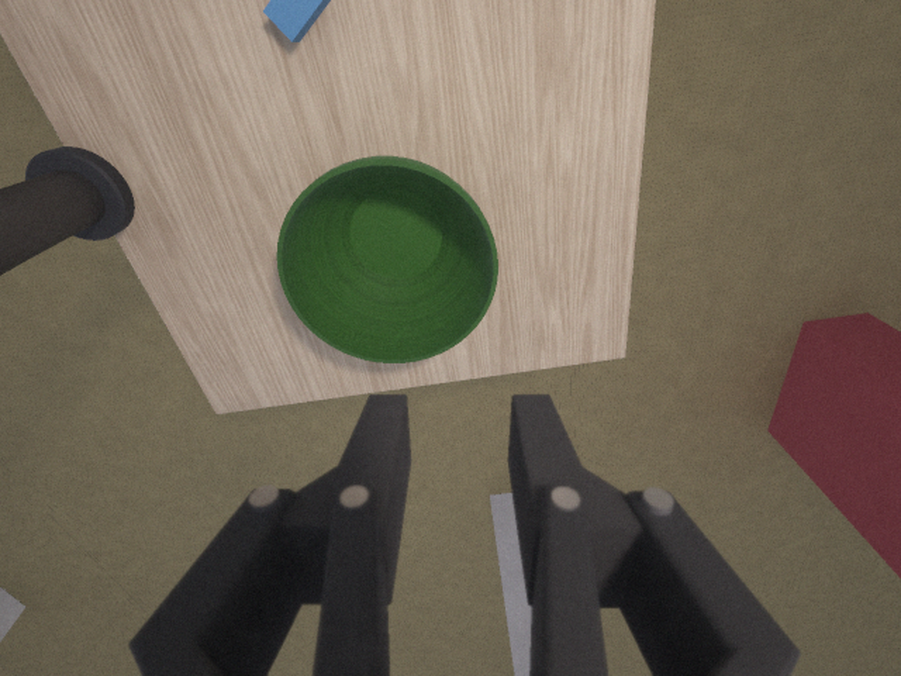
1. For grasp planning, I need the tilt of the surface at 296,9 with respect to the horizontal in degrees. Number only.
0
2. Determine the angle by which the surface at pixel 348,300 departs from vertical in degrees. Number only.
28
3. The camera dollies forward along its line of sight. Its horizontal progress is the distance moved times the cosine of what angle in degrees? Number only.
57
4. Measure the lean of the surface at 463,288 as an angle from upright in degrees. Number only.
24
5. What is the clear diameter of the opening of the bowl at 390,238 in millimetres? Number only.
191
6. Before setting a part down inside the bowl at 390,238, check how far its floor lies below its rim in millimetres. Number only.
103
